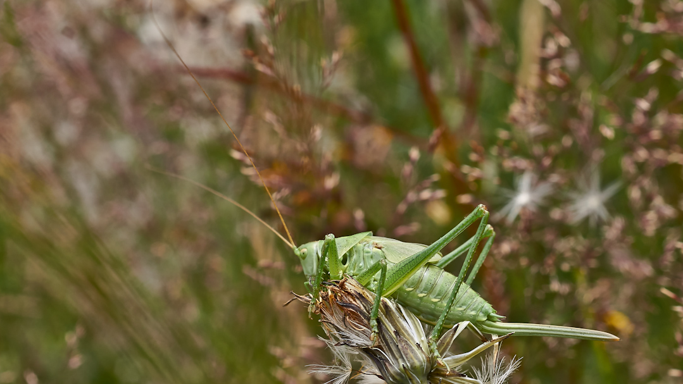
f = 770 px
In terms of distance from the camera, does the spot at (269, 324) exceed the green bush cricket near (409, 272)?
yes
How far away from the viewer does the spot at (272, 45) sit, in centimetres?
approx. 12.2cm
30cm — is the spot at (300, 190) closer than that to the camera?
yes
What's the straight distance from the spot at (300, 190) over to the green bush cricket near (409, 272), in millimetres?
approx. 35mm
